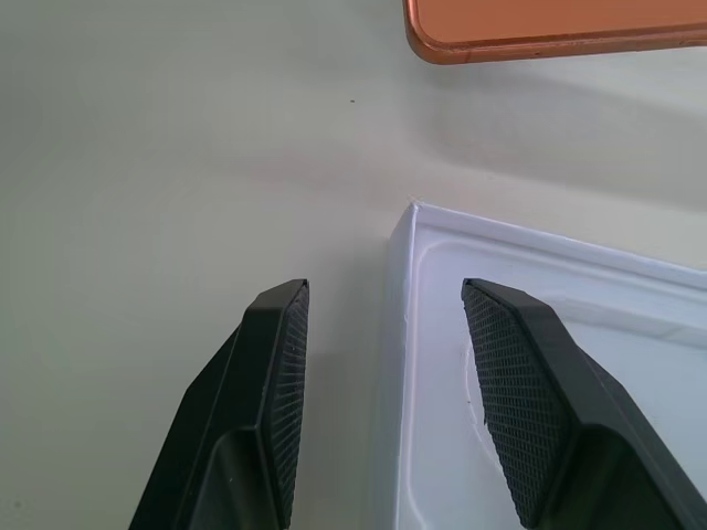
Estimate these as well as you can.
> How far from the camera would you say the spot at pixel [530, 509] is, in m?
0.067 metres.
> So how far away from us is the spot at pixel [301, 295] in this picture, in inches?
4.1 inches.
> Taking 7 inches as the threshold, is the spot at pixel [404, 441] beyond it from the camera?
No.
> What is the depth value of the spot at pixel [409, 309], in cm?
12.3 centimetres.
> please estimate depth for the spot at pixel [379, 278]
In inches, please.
5.4 inches.
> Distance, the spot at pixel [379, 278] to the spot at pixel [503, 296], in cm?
5.6 centimetres.
